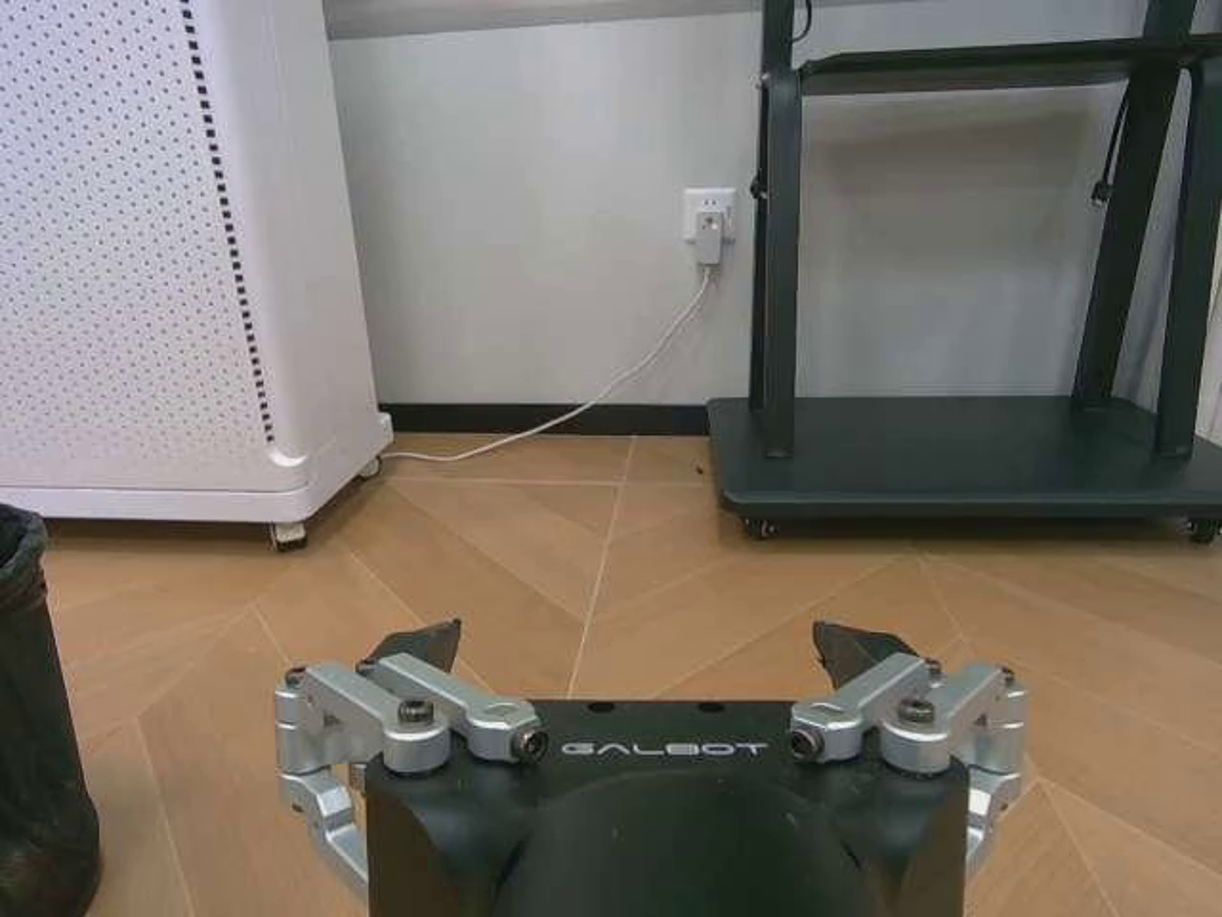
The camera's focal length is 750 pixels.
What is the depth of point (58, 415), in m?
0.944
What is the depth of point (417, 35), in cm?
121.1
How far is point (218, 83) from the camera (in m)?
0.787
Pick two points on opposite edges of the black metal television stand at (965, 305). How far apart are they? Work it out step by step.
True size ≈ 54.9 cm
Opposite edges: (965, 48), (965, 514)
Apparent size = 514 - 48 = 466 px
